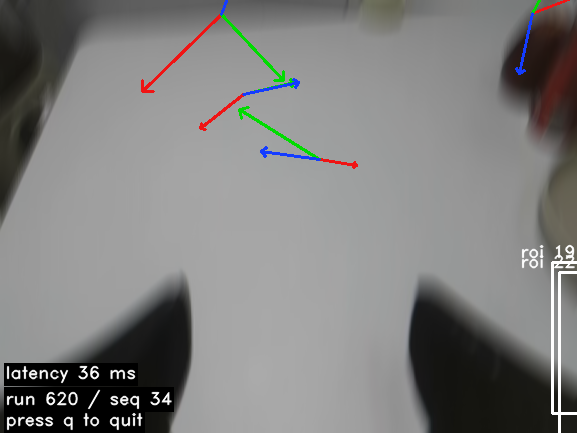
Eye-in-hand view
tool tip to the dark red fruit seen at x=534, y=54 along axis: 37.1 centimetres
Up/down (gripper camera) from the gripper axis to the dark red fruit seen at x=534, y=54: up
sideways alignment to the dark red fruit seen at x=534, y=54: right 23.9 centimetres
